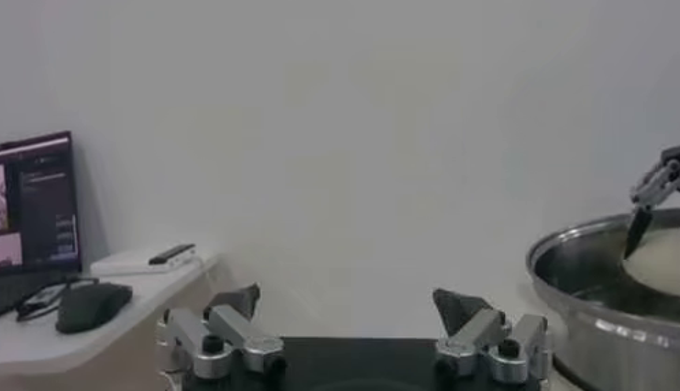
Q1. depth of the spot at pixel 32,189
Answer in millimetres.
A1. The camera is 809 mm from the spot at pixel 32,189.

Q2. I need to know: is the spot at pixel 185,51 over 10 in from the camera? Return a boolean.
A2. true

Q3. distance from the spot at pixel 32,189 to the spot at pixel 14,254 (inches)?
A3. Around 5.0 in, point to point.

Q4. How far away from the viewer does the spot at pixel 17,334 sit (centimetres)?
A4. It's about 53.1 cm away.

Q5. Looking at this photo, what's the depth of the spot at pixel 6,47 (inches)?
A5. Roughly 32.1 in.

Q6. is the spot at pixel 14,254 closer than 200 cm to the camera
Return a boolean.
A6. true

